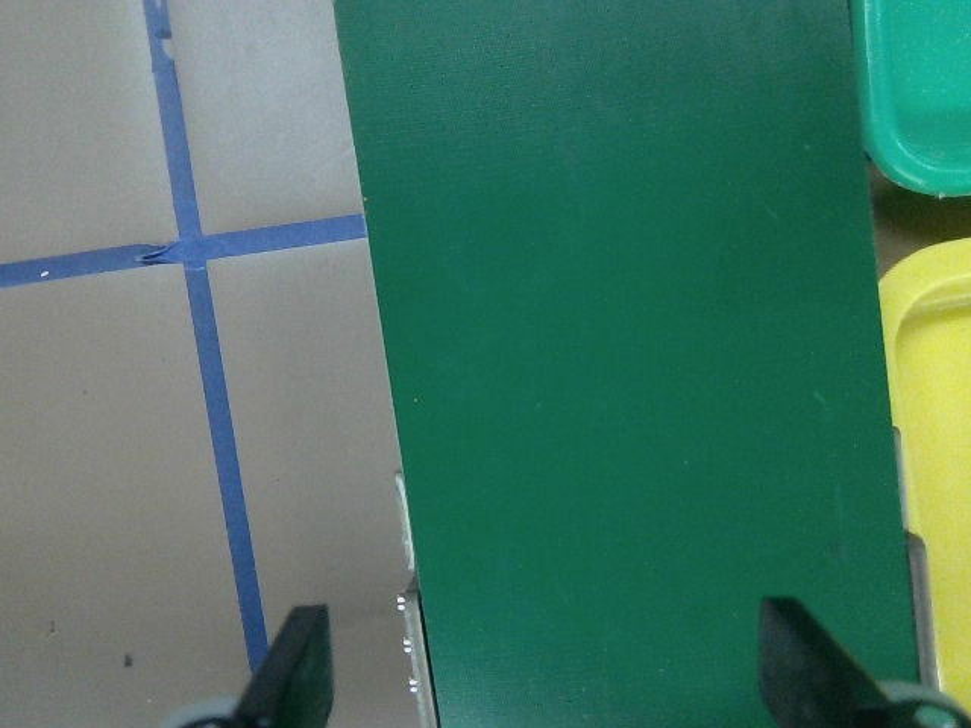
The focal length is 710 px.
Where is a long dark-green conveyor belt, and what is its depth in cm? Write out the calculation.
Pixel: (615, 190)
Edges: (392, 380), (879, 327)
Size in pixels = √((879 − 392)² + (380 − 327)²) = 490 px
Real size ≈ 14.6 cm
Depth = focal length × real size ÷ size in pixels = 710 × 14.6 ÷ 490 = 21.2 cm
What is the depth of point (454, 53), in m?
0.212
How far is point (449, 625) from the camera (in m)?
0.227
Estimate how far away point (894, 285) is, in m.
0.243
